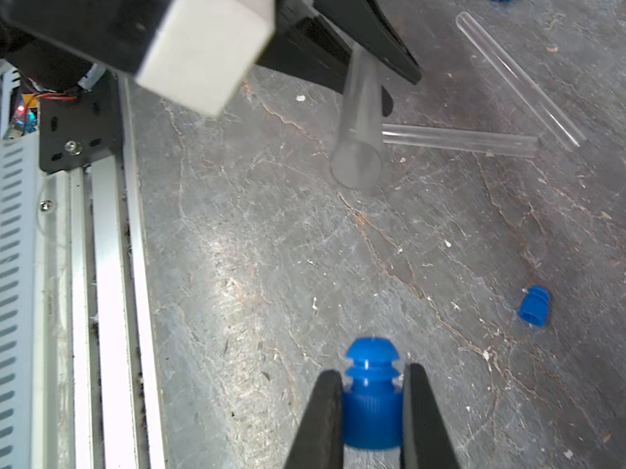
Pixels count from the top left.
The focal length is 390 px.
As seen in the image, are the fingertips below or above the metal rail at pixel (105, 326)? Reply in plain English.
The fingertips appear below the metal rail at pixel (105, 326) in the image.
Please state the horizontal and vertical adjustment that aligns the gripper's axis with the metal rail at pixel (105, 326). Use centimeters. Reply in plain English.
The sideways and vertical offset from the gripper's axis to the metal rail at pixel (105, 326) is 19.2 centimeters left and 12.9 centimeters down.
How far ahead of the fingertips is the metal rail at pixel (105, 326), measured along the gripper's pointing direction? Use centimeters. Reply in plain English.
Depth-wise, along the approach, the metal rail at pixel (105, 326) lies in front of the fingers by 14.8 centimeters.
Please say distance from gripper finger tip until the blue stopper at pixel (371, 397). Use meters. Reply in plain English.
Measured at the fingertips, my distance to the blue stopper at pixel (371, 397) is 0.009 meters.
